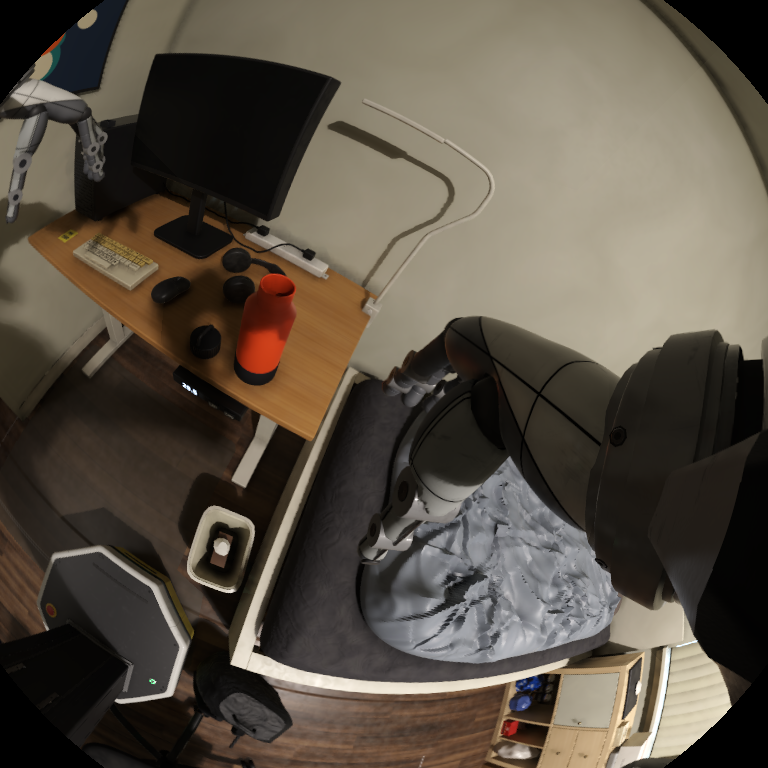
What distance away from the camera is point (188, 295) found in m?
0.560

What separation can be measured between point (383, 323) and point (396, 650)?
3.489ft

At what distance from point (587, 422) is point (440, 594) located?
2.196ft

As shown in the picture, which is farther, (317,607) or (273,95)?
(317,607)

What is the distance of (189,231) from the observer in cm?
64.0

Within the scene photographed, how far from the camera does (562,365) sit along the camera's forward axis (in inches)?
2.51

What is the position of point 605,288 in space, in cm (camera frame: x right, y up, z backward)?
(73.4, 31.6, -71.2)

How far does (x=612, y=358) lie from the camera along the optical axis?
0.877 metres

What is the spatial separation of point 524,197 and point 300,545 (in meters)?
1.133

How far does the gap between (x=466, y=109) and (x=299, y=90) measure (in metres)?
0.434

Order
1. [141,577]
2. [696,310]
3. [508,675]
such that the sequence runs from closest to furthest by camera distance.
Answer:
[141,577]
[696,310]
[508,675]

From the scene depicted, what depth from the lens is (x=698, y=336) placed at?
0.102ft

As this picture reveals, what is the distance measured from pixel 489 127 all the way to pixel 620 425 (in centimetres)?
85.1

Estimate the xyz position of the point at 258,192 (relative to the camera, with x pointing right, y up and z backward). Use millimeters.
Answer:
(-279, 426, -495)

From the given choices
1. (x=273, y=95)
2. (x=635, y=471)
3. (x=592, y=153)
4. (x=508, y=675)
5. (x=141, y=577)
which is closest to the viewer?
(x=635, y=471)

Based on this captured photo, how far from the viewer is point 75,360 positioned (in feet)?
2.701

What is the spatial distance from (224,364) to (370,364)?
73.2cm

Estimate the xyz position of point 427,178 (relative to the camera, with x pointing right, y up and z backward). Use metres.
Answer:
(0.121, 0.573, -0.649)

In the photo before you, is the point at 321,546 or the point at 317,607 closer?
the point at 317,607

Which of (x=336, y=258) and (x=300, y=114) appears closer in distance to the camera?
(x=300, y=114)

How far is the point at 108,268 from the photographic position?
0.436m

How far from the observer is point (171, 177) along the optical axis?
1.526 feet

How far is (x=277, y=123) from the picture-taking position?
1.233 feet
